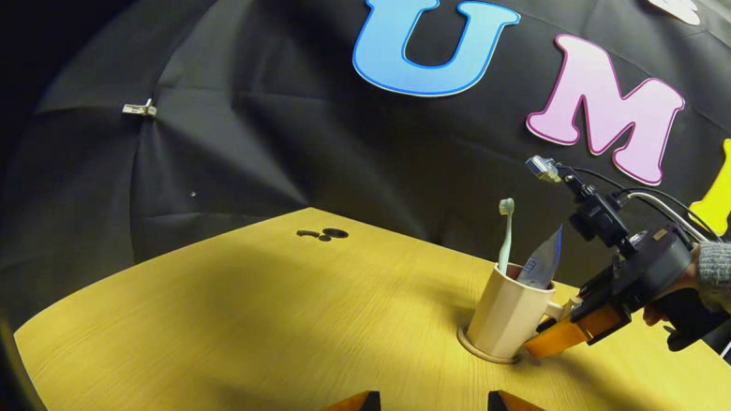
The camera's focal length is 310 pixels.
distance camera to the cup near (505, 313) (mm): 270
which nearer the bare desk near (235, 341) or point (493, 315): bare desk near (235, 341)
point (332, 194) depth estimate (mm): 742
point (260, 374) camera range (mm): 205
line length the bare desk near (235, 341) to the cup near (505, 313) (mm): 279
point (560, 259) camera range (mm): 572
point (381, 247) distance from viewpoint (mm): 604
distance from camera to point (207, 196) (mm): 689
